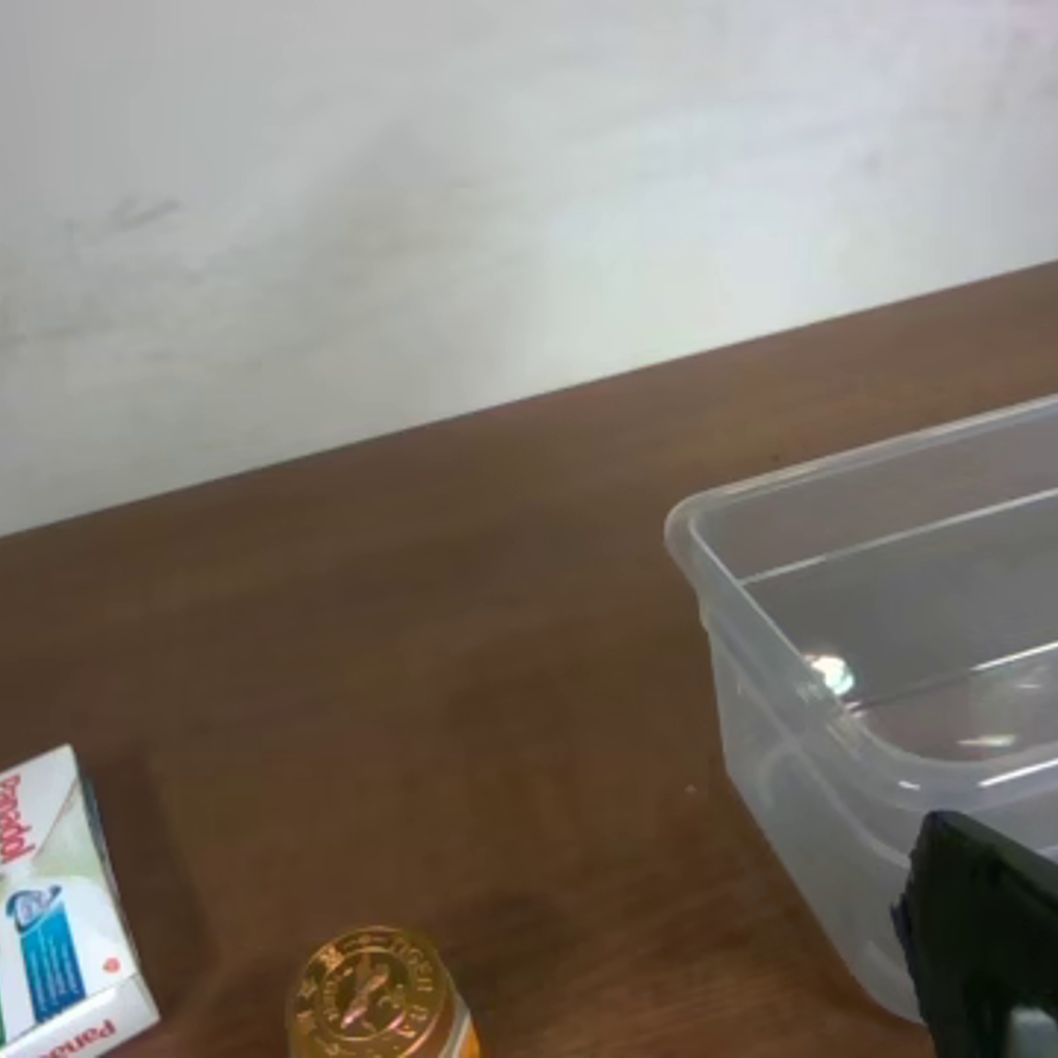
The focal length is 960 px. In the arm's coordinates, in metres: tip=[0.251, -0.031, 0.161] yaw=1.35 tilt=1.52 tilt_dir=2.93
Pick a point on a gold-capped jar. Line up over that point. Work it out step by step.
Gold-capped jar: at (374, 1003)
Spot straight below the gripper: below the image
Gap right in the image ≈ -0.040 m
Gap up in the image ≈ 0.071 m
Image right, in the arm's axes = (cos(yaw), sin(yaw)) = (cos(1.35), sin(1.35)) = (0.219, 0.976)
Image up, in the arm's axes = (-sin(yaw), cos(yaw)) = (-0.976, 0.219)
Move = gap right × image right + gap up × image up = -0.040 × (0.219, 0.976) + 0.071 × (-0.976, 0.219) = (-0.078, -0.023) m
New position = tip + move = (0.251, -0.031) + (-0.078, -0.023) = (0.173, -0.054) m
Distance to move = √((-0.078)² + (-0.023)²) = 0.081 m
Lined up already (within 0.02 m)? 0.081 ≥ 0.02, so no
